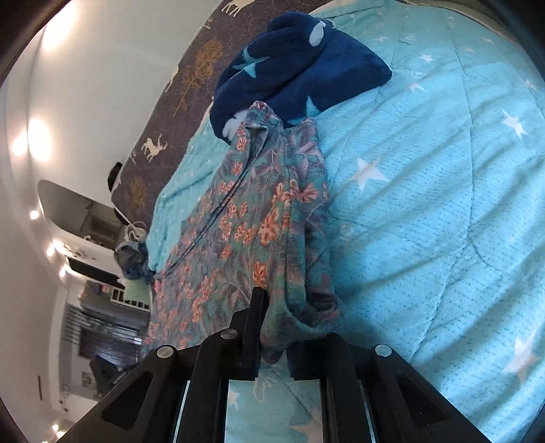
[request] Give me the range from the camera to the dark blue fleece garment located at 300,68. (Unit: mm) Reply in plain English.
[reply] In this image, the depth of the dark blue fleece garment located at 300,68 is roughly 160 mm.
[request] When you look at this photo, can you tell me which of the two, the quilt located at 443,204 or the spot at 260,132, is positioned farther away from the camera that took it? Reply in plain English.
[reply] When the quilt located at 443,204 and the spot at 260,132 are compared by camera distance, the farther is the spot at 260,132.
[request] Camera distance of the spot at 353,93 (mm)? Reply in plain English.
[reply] The camera is separated from the spot at 353,93 by 159 mm.
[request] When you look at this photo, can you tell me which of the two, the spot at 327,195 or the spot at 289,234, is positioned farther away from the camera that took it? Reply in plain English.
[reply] As for the spot at 327,195 and the spot at 289,234, the farther away is the spot at 327,195.
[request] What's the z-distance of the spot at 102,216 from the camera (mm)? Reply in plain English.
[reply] The camera sees the spot at 102,216 at a depth of 2923 mm.
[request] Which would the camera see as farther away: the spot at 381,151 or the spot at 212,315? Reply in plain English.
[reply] From the camera's viewpoint, the farther of the spot at 381,151 and the spot at 212,315 is the spot at 212,315.
